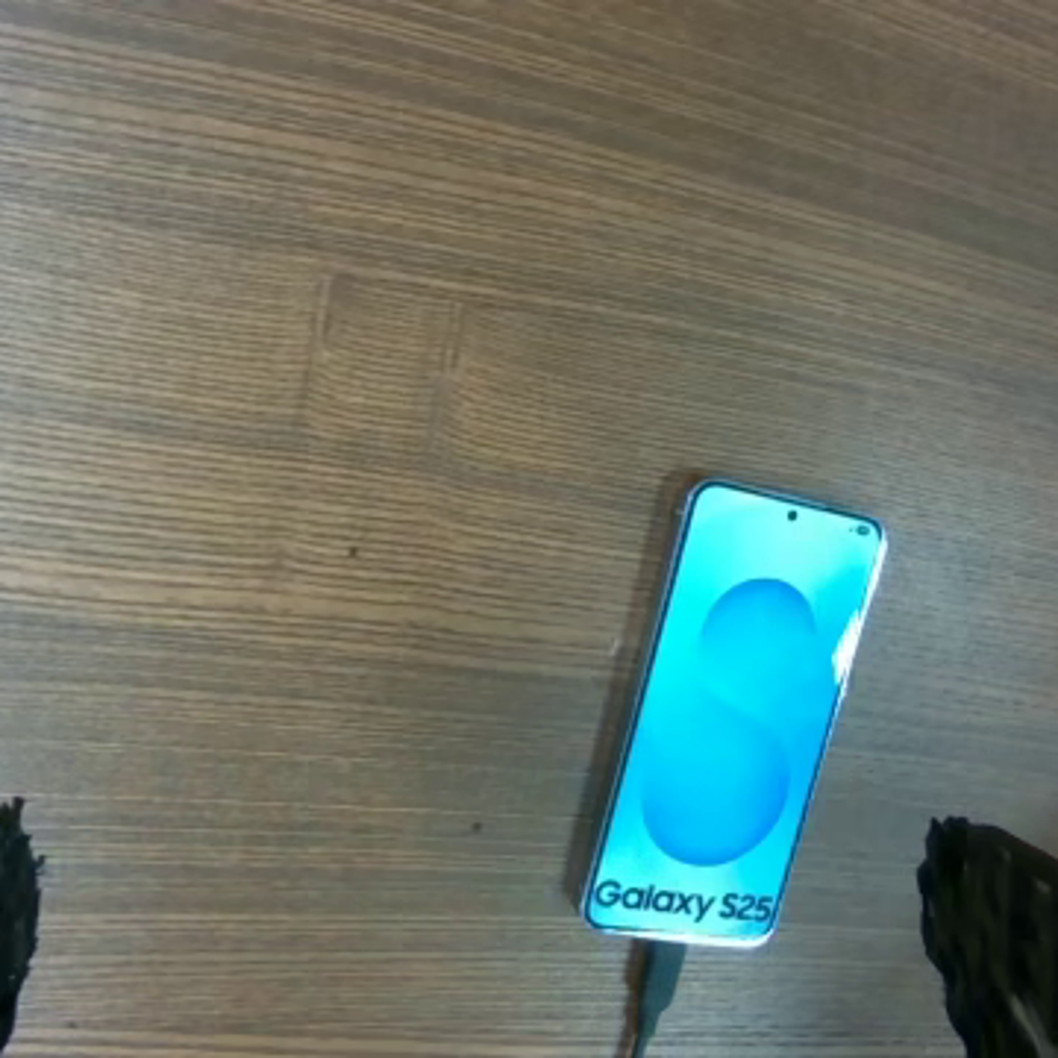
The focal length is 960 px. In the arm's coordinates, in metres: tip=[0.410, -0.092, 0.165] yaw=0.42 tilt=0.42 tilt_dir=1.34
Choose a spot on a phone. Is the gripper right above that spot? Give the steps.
Phone: pixel (774, 568)
Spot straight below the gripper: (326, 571)
Offset right in the image: about 0.136 m
Offset up in the image: about -0.002 m
Image right, in the arm's axes = (cos(yaw), sin(yaw)) = (cos(0.42), sin(0.42)) = (0.913, 0.408)
Image up, in the arm's axes = (-sin(yaw), cos(yaw)) = (-0.408, 0.913)
Move = offset right * image right + offset up * image up = 0.136 * (0.913, 0.408) + (-0.002) * (-0.408, 0.913) = (0.125, 0.054) m
New position = tip + move = (0.410, -0.092) + (0.125, 0.054) = (0.535, -0.038) m
Length of the move = sqrt(0.125^2 + 0.054^2) = 0.136 m
Lined up (within 0.02 m)? 0.136 >= 0.02, so no
